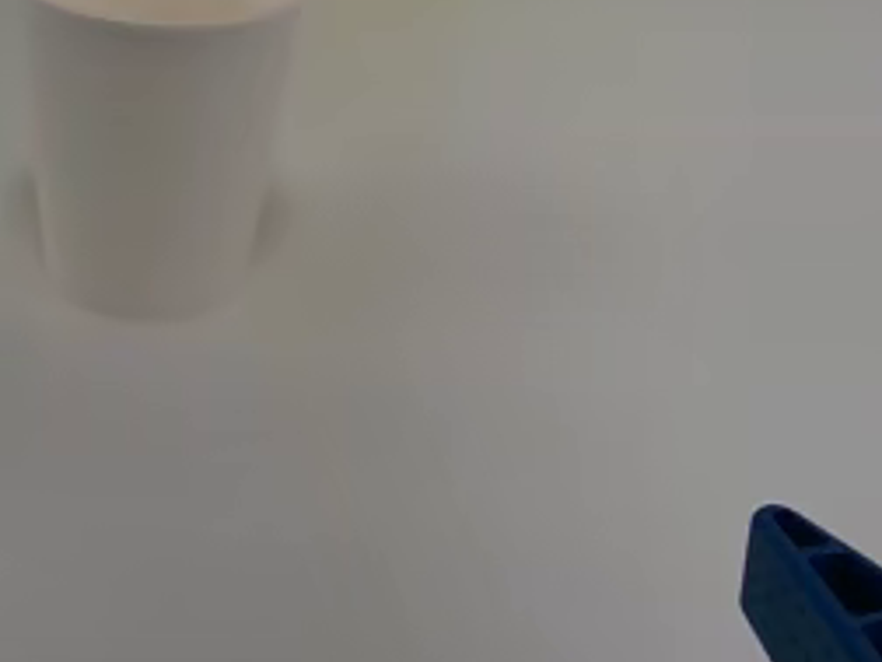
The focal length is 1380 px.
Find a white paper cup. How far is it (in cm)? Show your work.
Position in the image: (159, 99)
Edges: (29, 113), (281, 113)
Apparent size = 281 − 29 = 252 px
Actual size ≈ 5.7 cm
Depth = focal length × actual size ÷ apparent size = 1380 × 5.7 ÷ 252 = 31.2 cm
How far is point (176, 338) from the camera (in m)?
0.329
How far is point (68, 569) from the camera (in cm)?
26.2
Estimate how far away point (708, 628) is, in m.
0.261
